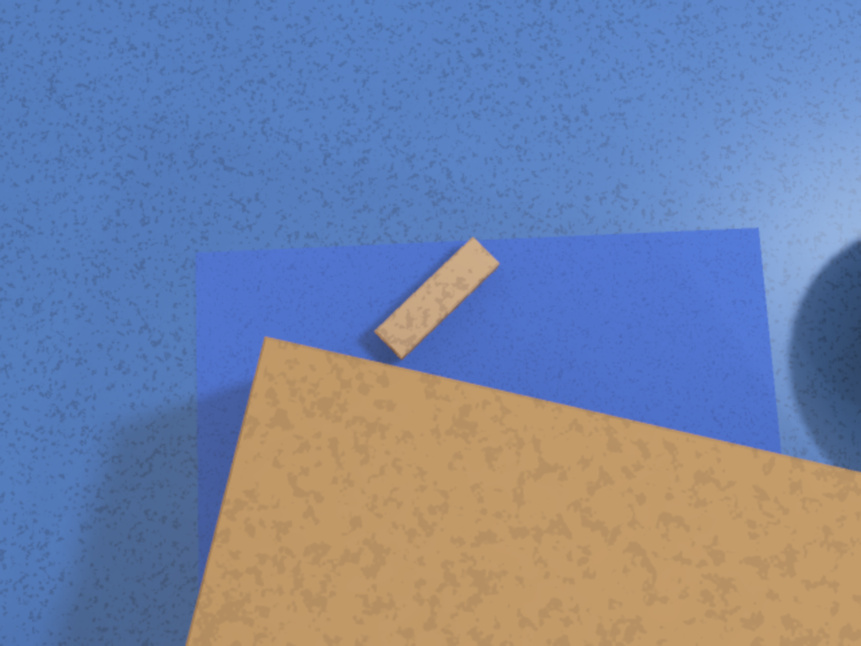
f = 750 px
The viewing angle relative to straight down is 7 deg.
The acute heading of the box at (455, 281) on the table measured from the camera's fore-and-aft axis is 45 deg.
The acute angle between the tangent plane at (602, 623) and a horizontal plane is 0 deg.
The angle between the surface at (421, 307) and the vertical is 90 deg.
